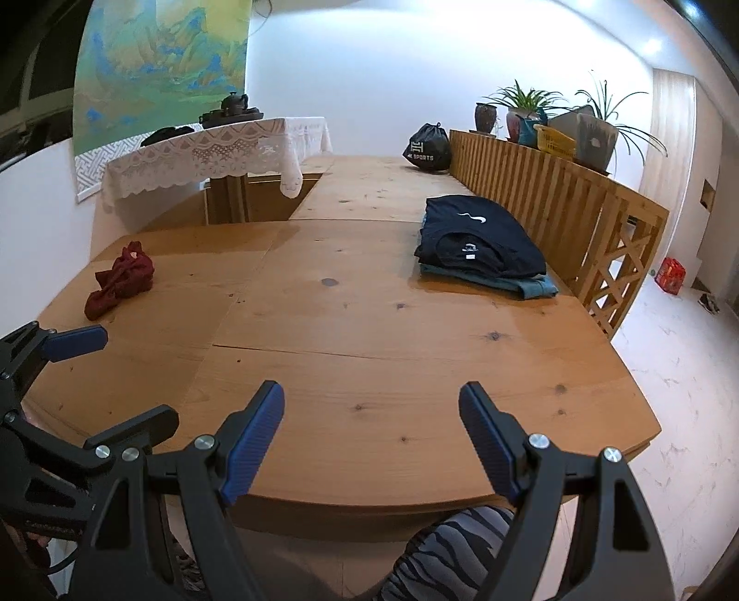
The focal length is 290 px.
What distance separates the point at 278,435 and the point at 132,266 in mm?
521

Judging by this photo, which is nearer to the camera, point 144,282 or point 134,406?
point 134,406

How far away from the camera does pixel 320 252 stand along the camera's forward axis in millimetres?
618

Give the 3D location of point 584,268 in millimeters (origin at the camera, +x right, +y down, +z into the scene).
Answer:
(492, -101, 506)

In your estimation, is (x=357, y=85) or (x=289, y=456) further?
(x=357, y=85)

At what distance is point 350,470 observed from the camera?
0.851ft

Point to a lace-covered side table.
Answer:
(216, 152)

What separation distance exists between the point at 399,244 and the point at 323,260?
19.0 cm

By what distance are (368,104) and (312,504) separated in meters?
2.040

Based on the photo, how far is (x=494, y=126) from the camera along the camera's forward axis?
1113 mm

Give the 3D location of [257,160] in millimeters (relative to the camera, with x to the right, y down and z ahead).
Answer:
(-295, -405, 637)

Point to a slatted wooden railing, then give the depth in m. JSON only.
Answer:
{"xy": [554, 194], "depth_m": 0.588}

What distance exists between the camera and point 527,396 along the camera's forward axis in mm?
332

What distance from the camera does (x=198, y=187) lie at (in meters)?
1.198

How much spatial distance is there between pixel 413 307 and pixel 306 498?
33.7 centimetres

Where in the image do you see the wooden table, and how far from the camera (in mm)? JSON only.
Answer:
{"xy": [378, 324], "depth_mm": 438}

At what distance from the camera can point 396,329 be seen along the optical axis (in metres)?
0.428

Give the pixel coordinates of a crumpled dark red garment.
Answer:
[121,281]

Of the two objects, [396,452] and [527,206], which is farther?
[527,206]

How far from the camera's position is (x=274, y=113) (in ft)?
5.098

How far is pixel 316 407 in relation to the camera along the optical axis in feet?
1.046
